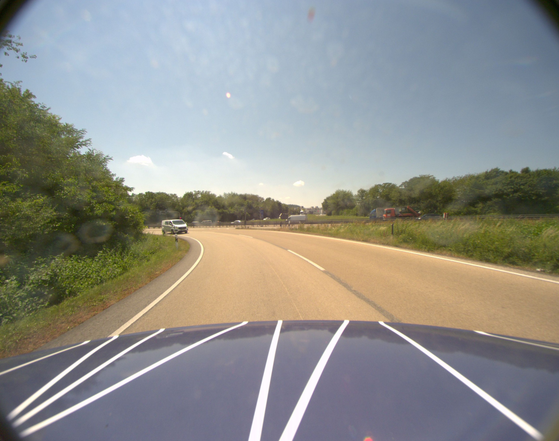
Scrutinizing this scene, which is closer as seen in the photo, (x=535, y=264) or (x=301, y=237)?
(x=535, y=264)

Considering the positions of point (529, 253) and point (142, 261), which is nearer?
point (529, 253)

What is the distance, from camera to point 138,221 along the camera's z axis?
48.1ft

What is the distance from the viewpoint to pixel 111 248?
375 inches

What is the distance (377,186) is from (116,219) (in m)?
85.2

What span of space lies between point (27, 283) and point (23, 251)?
97.0 inches

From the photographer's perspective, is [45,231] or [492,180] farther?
[492,180]

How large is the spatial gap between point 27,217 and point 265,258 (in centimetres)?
748

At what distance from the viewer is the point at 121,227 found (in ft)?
36.6

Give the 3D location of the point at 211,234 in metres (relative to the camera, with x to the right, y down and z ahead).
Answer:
(-8.50, 1.40, 23.97)

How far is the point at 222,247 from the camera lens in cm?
1265

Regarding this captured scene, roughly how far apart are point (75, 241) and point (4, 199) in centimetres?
239

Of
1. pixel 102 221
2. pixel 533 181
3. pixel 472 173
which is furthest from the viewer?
pixel 472 173

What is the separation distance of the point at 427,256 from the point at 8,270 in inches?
494

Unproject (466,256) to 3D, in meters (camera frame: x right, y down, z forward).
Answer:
(5.86, 1.06, 6.20)

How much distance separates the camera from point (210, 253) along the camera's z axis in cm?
1075

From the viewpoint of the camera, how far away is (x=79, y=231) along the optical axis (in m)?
8.55

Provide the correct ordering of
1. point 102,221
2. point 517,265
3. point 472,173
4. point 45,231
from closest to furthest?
point 517,265
point 45,231
point 102,221
point 472,173

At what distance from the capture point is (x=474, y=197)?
57185mm

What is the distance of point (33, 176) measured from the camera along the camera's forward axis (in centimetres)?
714

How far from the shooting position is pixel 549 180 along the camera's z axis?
48566 millimetres

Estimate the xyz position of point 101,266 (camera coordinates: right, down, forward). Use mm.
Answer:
(-6674, 1642, 7310)

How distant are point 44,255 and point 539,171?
8730 centimetres
